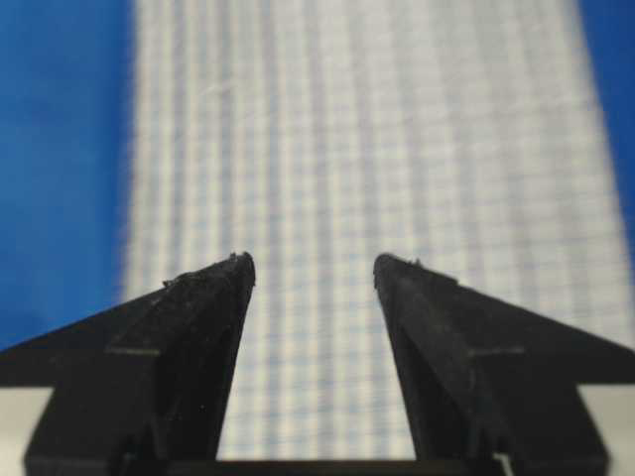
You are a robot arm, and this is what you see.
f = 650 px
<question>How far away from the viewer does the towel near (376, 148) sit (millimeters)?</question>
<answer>Depth: 375 mm.</answer>
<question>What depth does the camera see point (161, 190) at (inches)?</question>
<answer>It's roughly 14.6 in from the lens.</answer>
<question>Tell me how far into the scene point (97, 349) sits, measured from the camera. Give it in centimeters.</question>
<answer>8.7 cm, roughly.</answer>
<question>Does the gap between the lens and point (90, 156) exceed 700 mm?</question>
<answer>no</answer>
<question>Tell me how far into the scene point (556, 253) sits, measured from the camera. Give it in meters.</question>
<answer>It's about 0.355 m away.</answer>
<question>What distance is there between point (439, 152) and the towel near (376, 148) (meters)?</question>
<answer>About 0.036 m apart.</answer>
